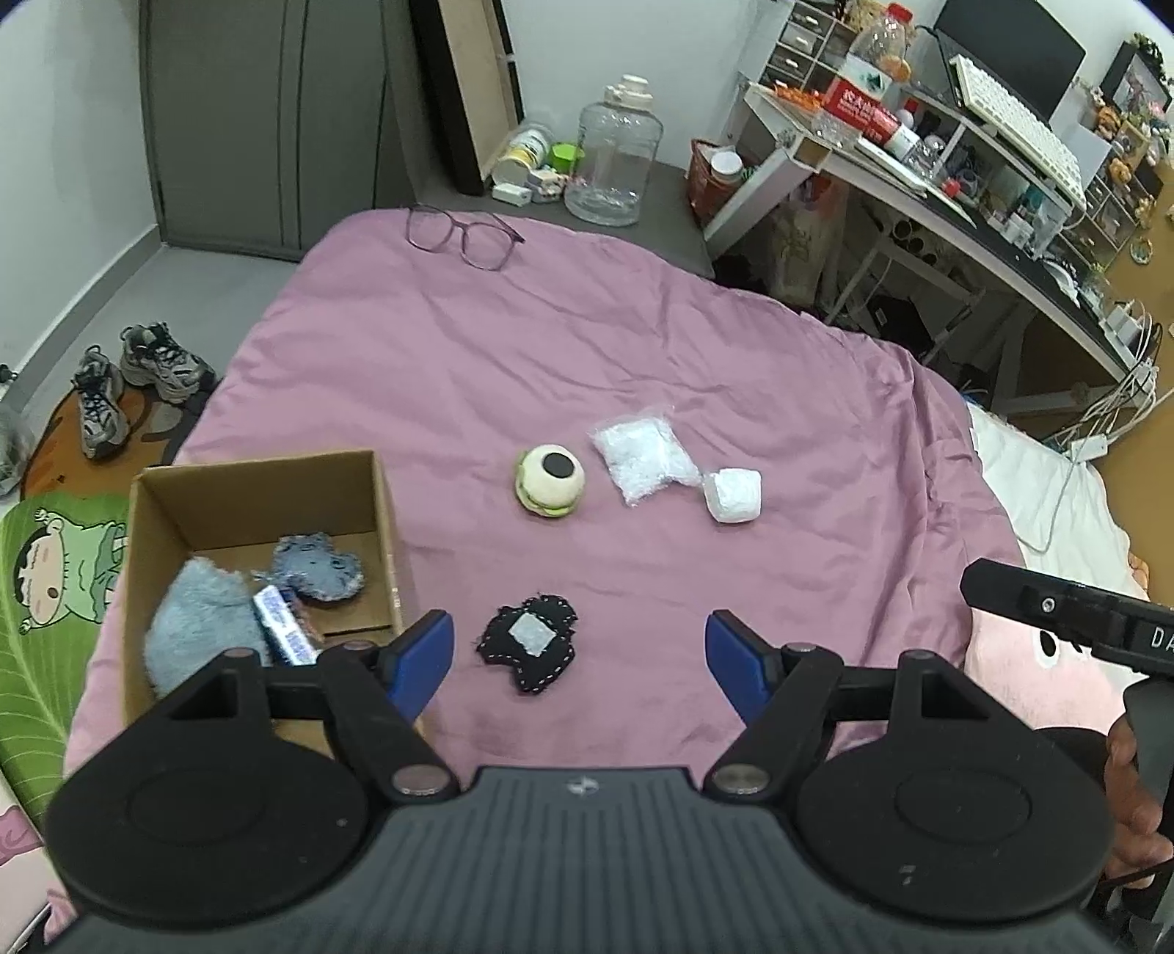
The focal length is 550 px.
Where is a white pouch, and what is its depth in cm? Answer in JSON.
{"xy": [732, 495], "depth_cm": 42.5}
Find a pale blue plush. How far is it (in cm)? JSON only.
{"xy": [202, 617], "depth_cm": 23.0}
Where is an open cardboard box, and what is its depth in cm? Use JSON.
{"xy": [257, 485], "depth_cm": 28.5}
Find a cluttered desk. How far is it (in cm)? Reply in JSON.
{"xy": [976, 183], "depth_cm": 73.1}
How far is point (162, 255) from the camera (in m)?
1.12
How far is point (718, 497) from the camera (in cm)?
42.6
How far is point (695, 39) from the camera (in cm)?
75.7
